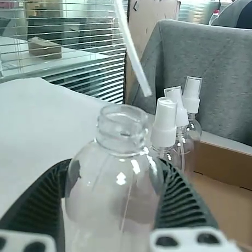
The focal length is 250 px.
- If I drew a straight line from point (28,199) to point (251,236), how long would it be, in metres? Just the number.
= 0.276
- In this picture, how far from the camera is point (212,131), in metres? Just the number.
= 0.480
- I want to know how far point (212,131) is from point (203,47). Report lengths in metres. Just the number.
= 0.157
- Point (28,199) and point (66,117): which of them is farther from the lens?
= point (66,117)
